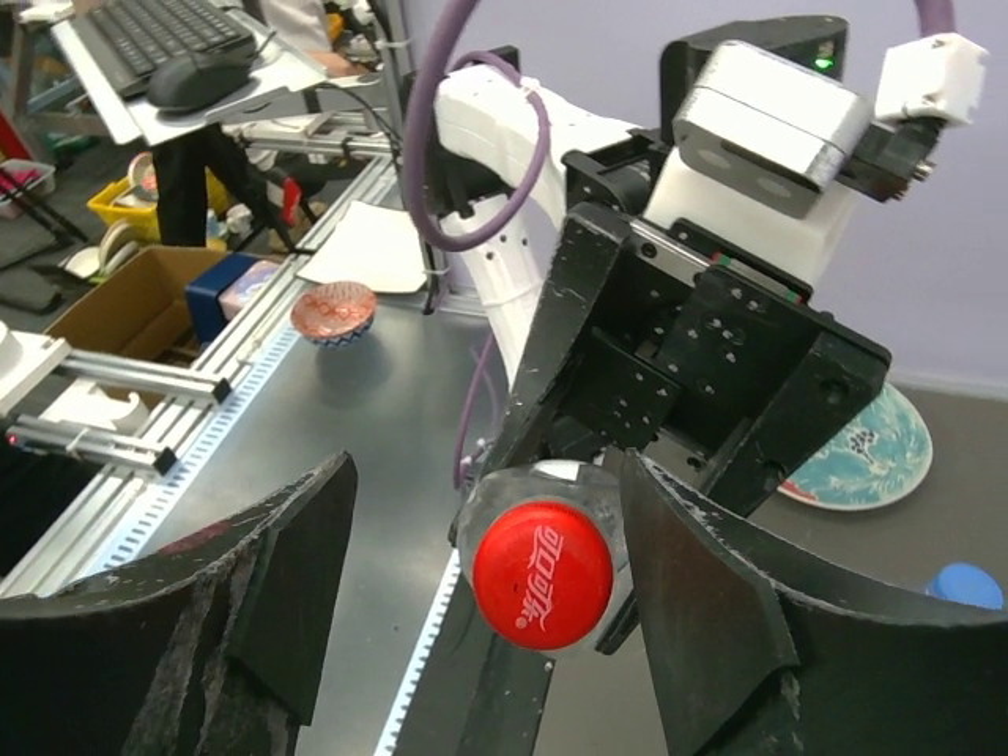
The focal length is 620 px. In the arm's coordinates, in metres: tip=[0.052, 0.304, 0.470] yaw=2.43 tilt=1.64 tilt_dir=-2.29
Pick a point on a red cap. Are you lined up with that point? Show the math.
Red cap: pixel (544, 563)
Going straight down, the gripper lands at: (495, 528)
Error right in the picture ~ 0.011 m
Error up in the picture ~ -0.028 m
Picture right, in the arm's axes = (cos(yaw), sin(yaw)) = (cos(2.43), sin(2.43)) = (-0.757, 0.653)
Picture up, in the arm's axes = (-sin(yaw), cos(yaw)) = (-0.653, -0.757)
Move = error right * picture right + error up * picture up = 0.011 * (-0.757, 0.653) + (-0.028) * (-0.653, -0.757) = (0.010, 0.028) m
Target = tip + move = (0.052, 0.304) + (0.010, 0.028) = (0.062, 0.332) m
Length of the move = sqrt(0.010**2 + 0.028**2) = 0.030 m
Lined up (within 0.02 m)? 0.030 >= 0.02, so no
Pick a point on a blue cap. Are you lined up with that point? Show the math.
Blue cap: pixel (964, 583)
Going straight down, the gripper lands at: (495, 528)
Error right in the picture ~ 0.263 m
Error up in the picture ~ 0.073 m, after correcting for the viewing angle (in raw pixels, the point is below the landing spot)
Picture right, in the arm's axes = (cos(yaw), sin(yaw)) = (cos(2.43), sin(2.43)) = (-0.757, 0.653)
Picture up, in the arm's axes = (-sin(yaw), cos(yaw)) = (-0.653, -0.757)
Move = error right * picture right + error up * picture up = 0.263 * (-0.757, 0.653) + 0.073 * (-0.653, -0.757) = (-0.247, 0.116) m
Target = tip + move = (0.052, 0.304) + (-0.247, 0.116) = (-0.195, 0.420) m
Length of the move = sqrt((-0.247)**2 + 0.116**2) = 0.273 m
Lined up (within 0.02 m)? 0.273 >= 0.02, so no
